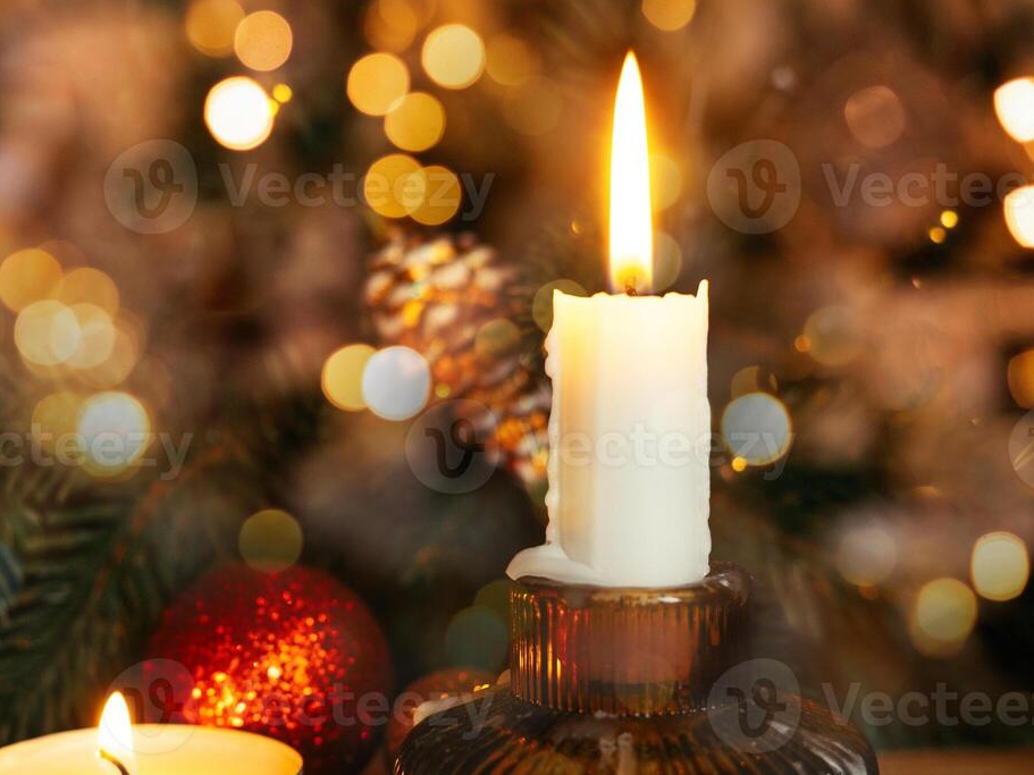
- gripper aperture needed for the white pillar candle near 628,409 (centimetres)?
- Best guess: 2.5 centimetres.
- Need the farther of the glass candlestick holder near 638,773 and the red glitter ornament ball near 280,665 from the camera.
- It would be the red glitter ornament ball.
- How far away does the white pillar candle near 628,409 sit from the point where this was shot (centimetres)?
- 37.9 centimetres or so.
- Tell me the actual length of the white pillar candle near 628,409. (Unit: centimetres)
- It measures roughly 8.8 centimetres.
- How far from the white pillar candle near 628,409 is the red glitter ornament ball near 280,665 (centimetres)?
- About 10.5 centimetres, straight-line.
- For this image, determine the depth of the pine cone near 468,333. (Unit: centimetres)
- The pine cone near 468,333 sits about 47.1 centimetres away.
